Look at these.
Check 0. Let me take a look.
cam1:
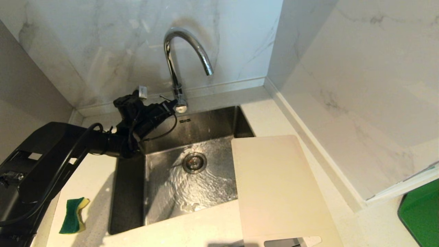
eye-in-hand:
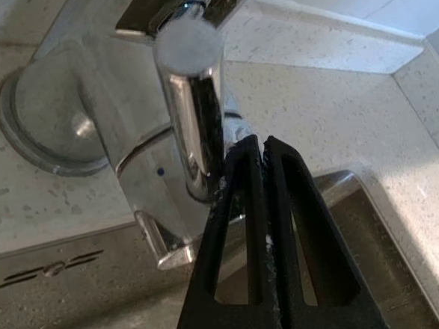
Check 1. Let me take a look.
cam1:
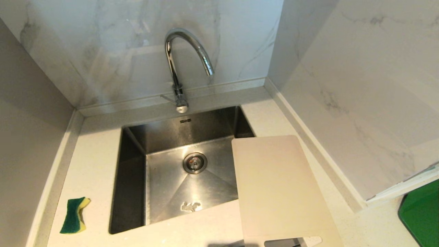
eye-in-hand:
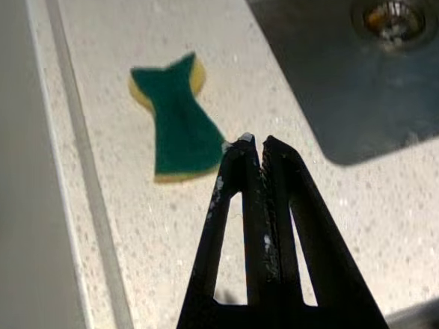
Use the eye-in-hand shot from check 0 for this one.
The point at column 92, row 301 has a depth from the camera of 34.1 centimetres.
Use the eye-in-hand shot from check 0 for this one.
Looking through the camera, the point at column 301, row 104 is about 40.6 centimetres away.
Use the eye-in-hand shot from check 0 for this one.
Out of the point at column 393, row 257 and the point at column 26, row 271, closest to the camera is the point at column 26, row 271.
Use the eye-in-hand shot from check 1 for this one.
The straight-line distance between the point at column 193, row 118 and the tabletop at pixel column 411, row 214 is 15.6 centimetres.
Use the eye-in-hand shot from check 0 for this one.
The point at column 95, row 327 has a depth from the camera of 40.3 centimetres.
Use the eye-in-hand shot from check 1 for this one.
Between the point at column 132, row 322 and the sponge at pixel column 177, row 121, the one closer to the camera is the point at column 132, row 322.
